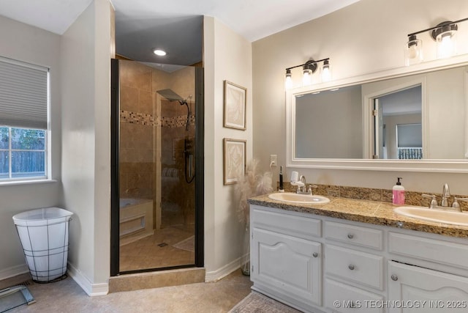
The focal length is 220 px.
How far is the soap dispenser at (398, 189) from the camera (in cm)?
171.1
